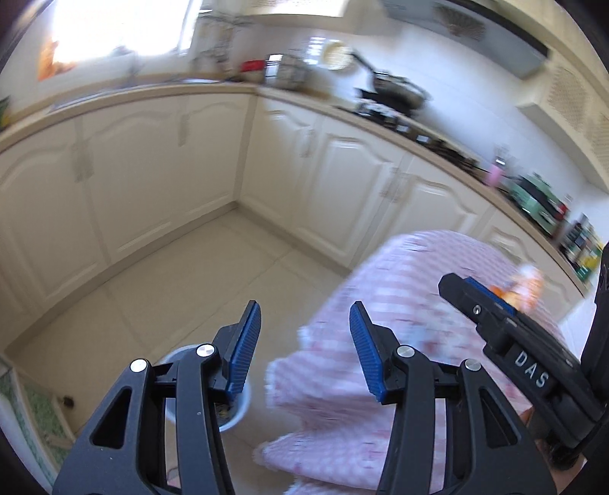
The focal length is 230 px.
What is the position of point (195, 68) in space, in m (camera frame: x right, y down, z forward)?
(-0.700, -1.149, 1.058)

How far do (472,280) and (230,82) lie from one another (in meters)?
1.42

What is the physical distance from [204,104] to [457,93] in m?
1.35

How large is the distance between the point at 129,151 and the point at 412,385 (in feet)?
3.16

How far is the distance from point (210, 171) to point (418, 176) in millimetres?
963

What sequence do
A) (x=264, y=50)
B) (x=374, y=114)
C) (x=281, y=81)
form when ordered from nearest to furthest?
(x=374, y=114)
(x=281, y=81)
(x=264, y=50)

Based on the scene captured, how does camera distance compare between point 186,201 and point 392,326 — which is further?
point 186,201

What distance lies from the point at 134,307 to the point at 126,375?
996 mm

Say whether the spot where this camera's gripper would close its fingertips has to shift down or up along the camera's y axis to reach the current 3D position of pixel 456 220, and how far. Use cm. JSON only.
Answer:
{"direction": "up", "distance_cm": 14.7}

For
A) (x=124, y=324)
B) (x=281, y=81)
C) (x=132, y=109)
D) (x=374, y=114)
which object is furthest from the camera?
(x=281, y=81)

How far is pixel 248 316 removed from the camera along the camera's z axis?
103mm

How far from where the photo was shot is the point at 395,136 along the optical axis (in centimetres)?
78.9

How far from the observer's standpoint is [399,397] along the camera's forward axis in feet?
0.20

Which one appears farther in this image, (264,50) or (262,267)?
(264,50)

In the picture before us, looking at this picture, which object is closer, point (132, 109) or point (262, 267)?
point (132, 109)

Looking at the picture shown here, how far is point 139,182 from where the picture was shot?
0.75 m

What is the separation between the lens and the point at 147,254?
0.97m

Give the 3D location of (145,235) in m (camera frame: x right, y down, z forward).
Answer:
(-0.740, -0.058, 0.912)

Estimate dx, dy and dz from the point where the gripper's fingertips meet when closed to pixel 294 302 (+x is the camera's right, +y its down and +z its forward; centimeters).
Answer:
(-4.7, 21.3, 93.2)

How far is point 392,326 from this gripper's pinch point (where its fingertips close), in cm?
12.8

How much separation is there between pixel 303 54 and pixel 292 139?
86.4 cm

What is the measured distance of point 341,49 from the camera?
1096mm

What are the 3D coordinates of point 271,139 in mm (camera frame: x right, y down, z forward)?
(-163, -540, 1084)

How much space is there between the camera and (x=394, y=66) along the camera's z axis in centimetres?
103.5

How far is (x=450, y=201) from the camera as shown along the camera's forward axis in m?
0.79

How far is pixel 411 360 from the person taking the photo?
0.07 m

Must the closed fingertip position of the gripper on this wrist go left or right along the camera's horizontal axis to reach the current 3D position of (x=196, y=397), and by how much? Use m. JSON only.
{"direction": "left", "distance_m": 0.031}
